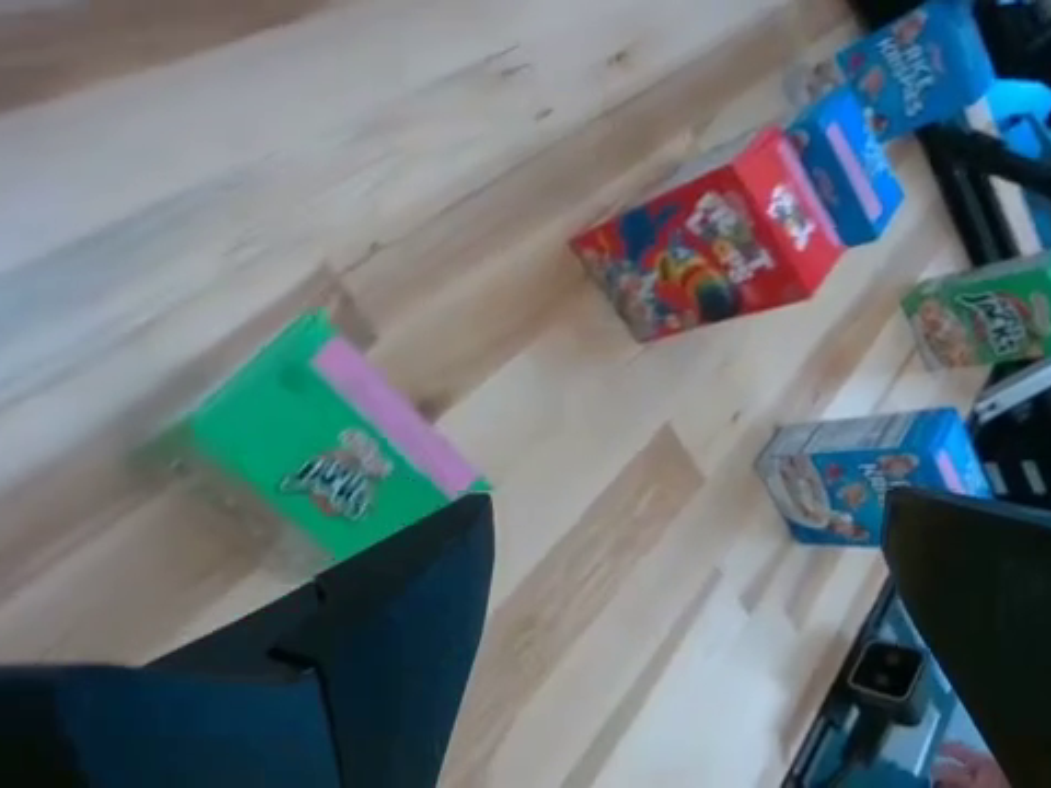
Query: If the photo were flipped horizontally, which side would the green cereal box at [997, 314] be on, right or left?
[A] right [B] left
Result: [B] left
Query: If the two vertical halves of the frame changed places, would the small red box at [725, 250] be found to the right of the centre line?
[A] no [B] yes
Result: [A] no
